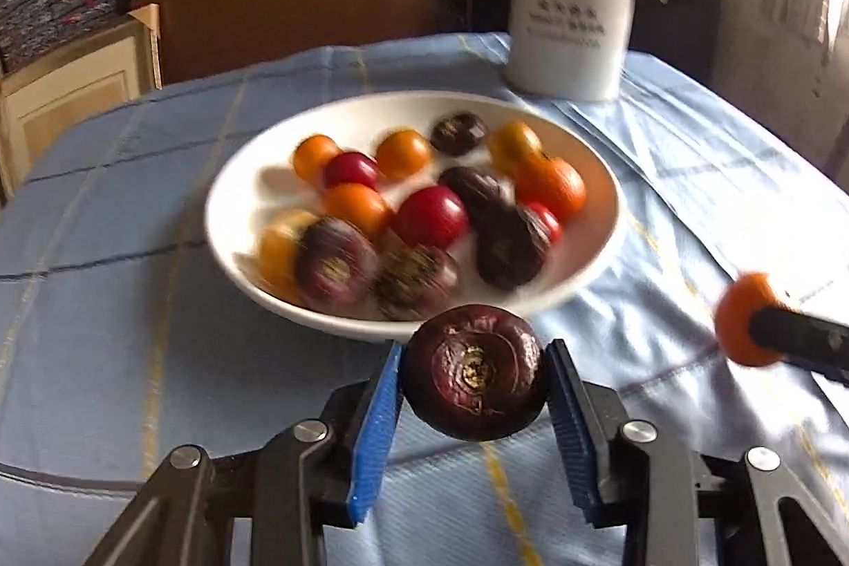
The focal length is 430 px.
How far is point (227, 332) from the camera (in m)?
0.198
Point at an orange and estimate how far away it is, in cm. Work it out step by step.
Location: (404, 155)
Endpoints: (392, 132), (412, 174)
Apparent span = √((412 − 392)² + (174 − 132)²) = 47 px
Actual span ≈ 3.2 cm
Distance = focal length × actual span / apparent span = 430 × 3.2 / 47 = 29.3 cm
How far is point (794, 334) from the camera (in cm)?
12.9
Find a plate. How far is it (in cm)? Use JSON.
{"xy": [254, 186], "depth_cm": 26.2}
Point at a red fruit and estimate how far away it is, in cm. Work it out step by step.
Location: (431, 218)
Endpoints: (410, 196), (453, 243)
Apparent span = √((453 − 410)² + (243 − 196)²) = 64 px
Actual span ≈ 3.3 cm
Distance = focal length × actual span / apparent span = 430 × 3.3 / 64 = 22.2 cm
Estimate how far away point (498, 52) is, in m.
0.569
